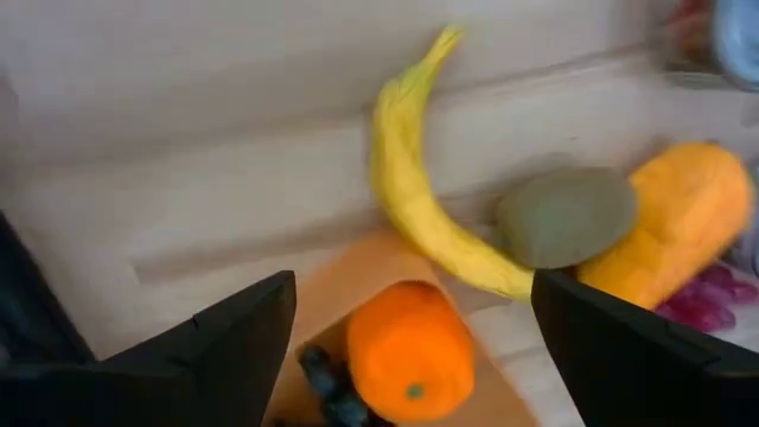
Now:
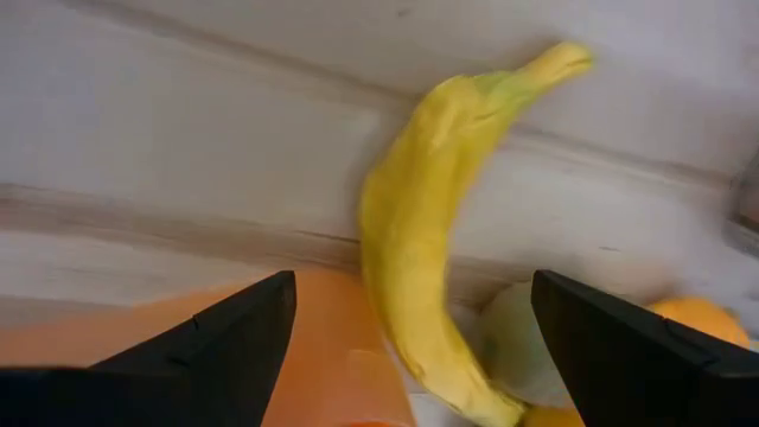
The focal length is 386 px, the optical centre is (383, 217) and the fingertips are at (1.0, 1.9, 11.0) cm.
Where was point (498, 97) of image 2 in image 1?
[407, 82]
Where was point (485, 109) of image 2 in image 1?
[401, 93]
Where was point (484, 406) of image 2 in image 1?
[515, 280]
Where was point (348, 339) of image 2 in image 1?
[404, 274]
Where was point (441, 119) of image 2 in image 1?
[381, 111]
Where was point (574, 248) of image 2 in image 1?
[549, 149]
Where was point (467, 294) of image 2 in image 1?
[480, 213]
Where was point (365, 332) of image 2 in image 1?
[414, 265]
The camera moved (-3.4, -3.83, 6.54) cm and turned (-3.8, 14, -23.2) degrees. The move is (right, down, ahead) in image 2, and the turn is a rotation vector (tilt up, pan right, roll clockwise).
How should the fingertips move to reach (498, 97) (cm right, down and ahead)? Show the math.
Same point in image 1: (407, 82)
Lens distortion: small
Corrected for the turn = (407, 82) rotated by (3.8, -14, 23.2) degrees = (372, 55)
Shift in x = 372 − 498 = -126 px
Pixels from centre = 372 − 383 = -11 px
Depth = (focal length × move right − pixels from centre × move ahead) ÷ shift = (386 × (-3.4) − (-11) × 6.54) ÷ (-126) = (-1312.4 − (-71.94)) ÷ (-126) = -1240.46 ÷ (-126) = 9.8 cm
Right of the camera = (x − centre x) × depth ÷ focal length = (498 − 383) × 9.8 ÷ 386 = 2.9 cm
Down from the camera = (y − centre y) × depth ÷ focal length = (97 − 217) × 9.8 ÷ 386 = -3.0 cm
Offset = (right, down, depth) − fingertips = (2.9, -3.0, 9.8) − (1.0, 1.9, 11.0) = (1.9, -4.9, -1.2) cm
Between the fingers? no
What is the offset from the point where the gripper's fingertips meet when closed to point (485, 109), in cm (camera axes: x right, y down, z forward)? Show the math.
Same point in image 1: (401, 93)
Lens distortion: small
Corrected for the turn = (401, 93) rotated by (3.8, -14, 23.2) degrees = (362, 63)
Shift in x = 362 − 485 = -123 px
Pixels from centre = 362 − 383 = -21 px
Depth = (focal length × move right − pixels from centre × move ahead) ÷ shift = (386 × (-3.4) − (-21) × 6.54) ÷ (-123) = (-1312.4 − (-137.34)) ÷ (-123) = -1175.06 ÷ (-123) = 9.6 cm
Right of the camera = (x − centre x) × depth ÷ focal length = (485 − 383) × 9.6 ÷ 386 = 2.5 cm
Down from the camera = (y − centre y) × depth ÷ focal length = (109 − 217) × 9.6 ÷ 386 = -2.7 cm
Offset = (right, down, depth) − fingertips = (2.5, -2.7, 9.6) − (1.0, 1.9, 11.0) = (1.5, -4.6, -1.4) cm
Between the fingers? no
